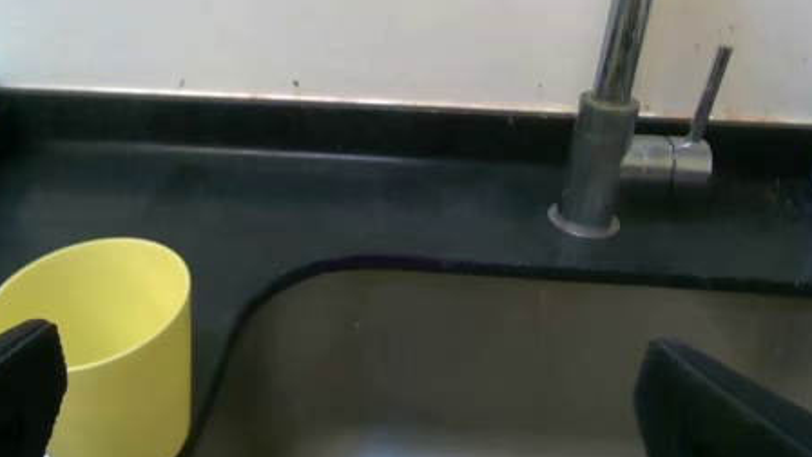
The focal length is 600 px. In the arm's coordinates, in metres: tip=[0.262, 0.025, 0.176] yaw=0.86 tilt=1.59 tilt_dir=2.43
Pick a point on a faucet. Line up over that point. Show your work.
Faucet: pixel (631, 26)
Where the gripper would land: below the picture
Offset right in the picture ≈ 0.158 m
Offset up in the picture ≈ 0.278 m
Picture right, in the arm's axes = (cos(yaw), sin(yaw)) = (cos(0.86), sin(0.86)) = (0.652, 0.758)
Picture up, in the arm's axes = (-sin(yaw), cos(yaw)) = (-0.758, 0.652)
Move = offset right * picture right + offset up * picture up = 0.158 * (0.652, 0.758) + 0.278 * (-0.758, 0.652) = (-0.108, 0.301) m
New position = tip + move = (0.262, 0.025) + (-0.108, 0.301) = (0.154, 0.326) m
Distance to move = sqrt((-0.108)^2 + 0.301^2) = 0.320 m
Already lined up (within 0.02 m)? 0.320 >= 0.02, so no
